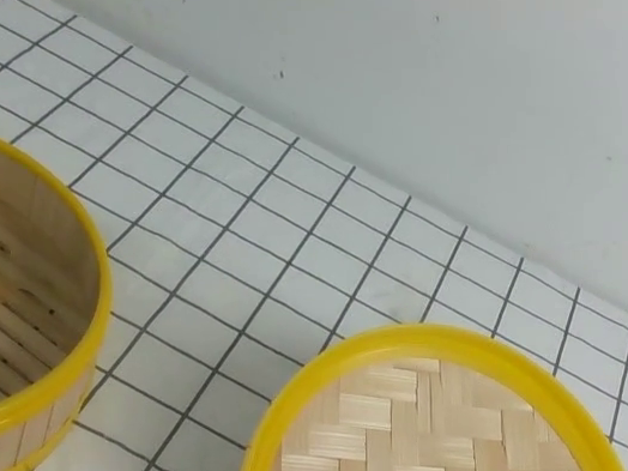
The distance from the camera to the spot at pixel 313,293 comes out to 0.715 metres.
Seen from the camera, the spot at pixel 309,327 lies at a depth of 0.687 metres.
The Euclidean distance from the spot at pixel 416,342 to the spot at pixel 188,296 measures 0.159 metres.
The distance from the camera to the spot at pixel 513,199 is 0.811 metres.
The distance from the camera to the spot at pixel 355,358 is 0.572 metres.
The actual distance between the spot at pixel 513,199 and the spot at pixel 309,327 is close to 0.213 metres.
Comparing the spot at pixel 188,296 with the spot at pixel 240,85, the nearer to the camera is the spot at pixel 188,296.
From where the picture was taken, the spot at pixel 416,342 is about 0.589 metres away.
